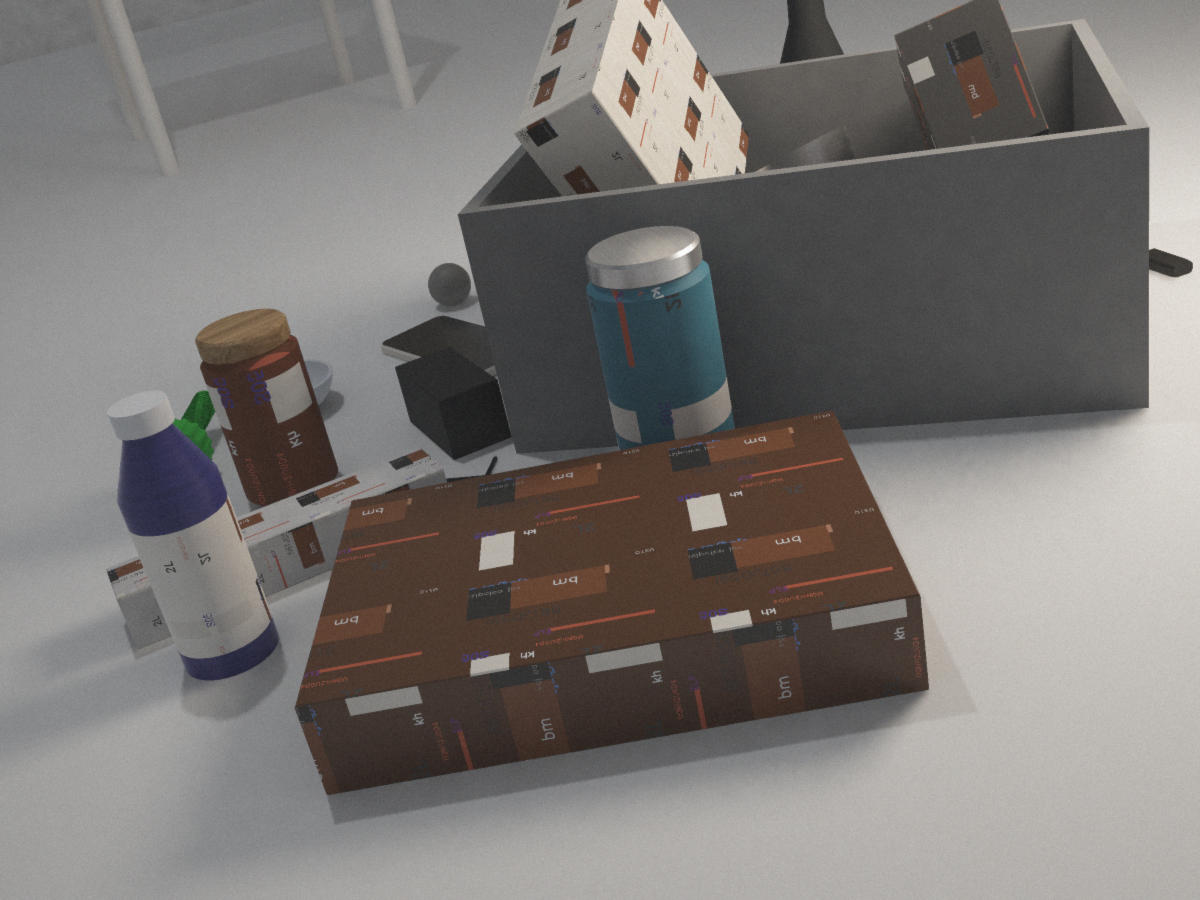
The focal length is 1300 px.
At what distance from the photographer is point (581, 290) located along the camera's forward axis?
0.815m

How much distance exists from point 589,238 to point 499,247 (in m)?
0.058

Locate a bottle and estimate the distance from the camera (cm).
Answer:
(189,543), 66.9 cm

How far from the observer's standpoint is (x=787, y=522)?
0.637 m

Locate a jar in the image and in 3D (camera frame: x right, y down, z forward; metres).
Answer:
(658,336), at (0.033, -0.063, 0.725)

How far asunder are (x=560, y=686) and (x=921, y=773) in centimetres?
15.9

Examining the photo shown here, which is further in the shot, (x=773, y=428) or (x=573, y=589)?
(x=773, y=428)

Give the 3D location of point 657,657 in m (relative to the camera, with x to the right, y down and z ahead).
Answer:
(0.025, 0.092, 0.574)

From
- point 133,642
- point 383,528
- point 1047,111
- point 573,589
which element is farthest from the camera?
point 1047,111

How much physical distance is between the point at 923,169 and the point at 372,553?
37.4 centimetres

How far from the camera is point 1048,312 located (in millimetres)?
761

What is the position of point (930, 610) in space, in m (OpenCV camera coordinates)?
(0.163, 0.079, 0.641)

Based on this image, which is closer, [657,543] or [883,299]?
[657,543]

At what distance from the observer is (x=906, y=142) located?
101.6cm

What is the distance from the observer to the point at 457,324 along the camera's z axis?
110.6cm

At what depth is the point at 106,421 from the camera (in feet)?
3.552

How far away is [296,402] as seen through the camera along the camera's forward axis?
0.850 metres

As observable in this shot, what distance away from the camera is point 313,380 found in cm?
104.1

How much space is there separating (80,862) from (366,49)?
2354 mm
